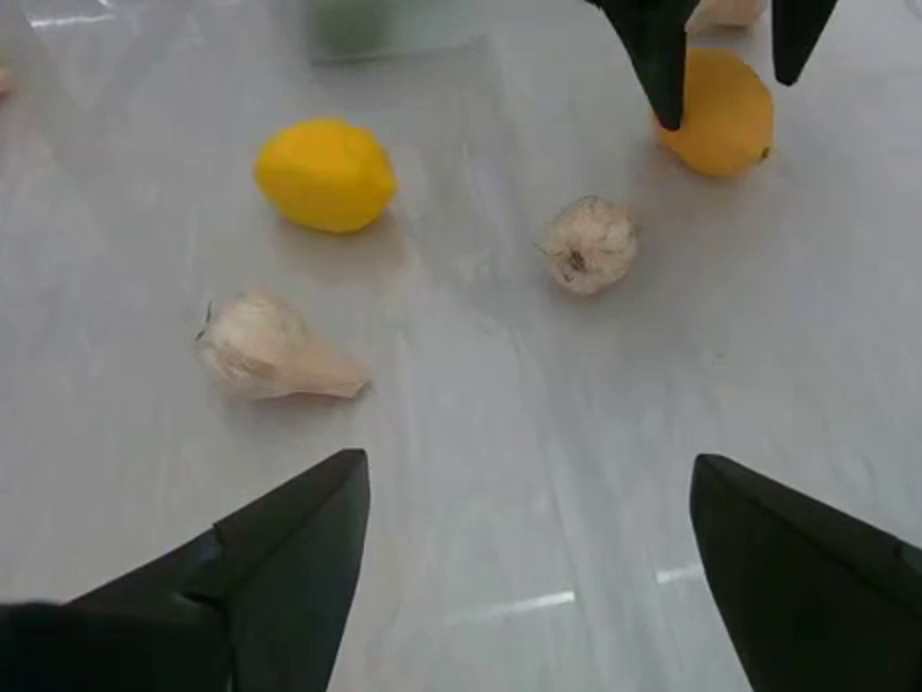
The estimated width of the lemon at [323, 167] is 0.056 meters.
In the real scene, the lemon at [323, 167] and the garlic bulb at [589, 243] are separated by 0.122 meters, point to point.
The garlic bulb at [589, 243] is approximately 0.040 meters in width.
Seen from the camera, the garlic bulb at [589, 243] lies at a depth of 0.273 meters.
